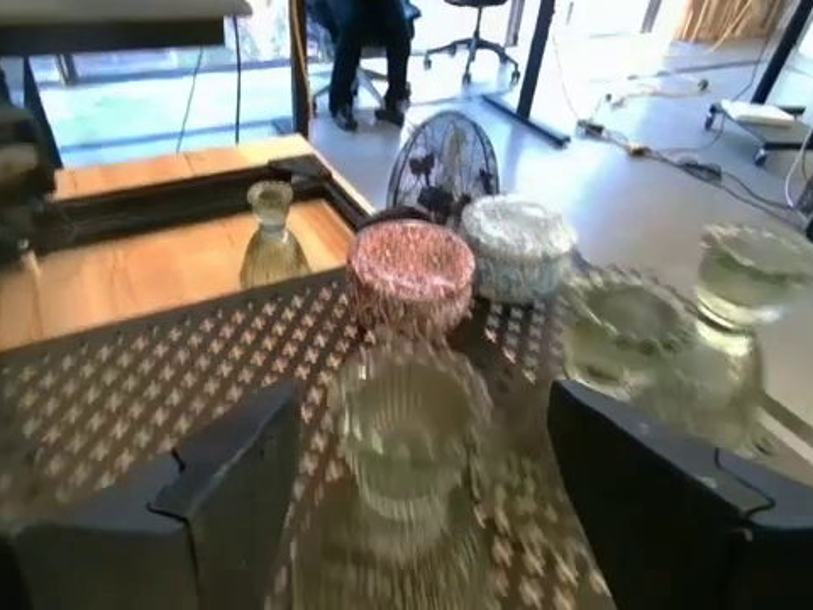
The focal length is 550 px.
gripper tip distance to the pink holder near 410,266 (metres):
0.150
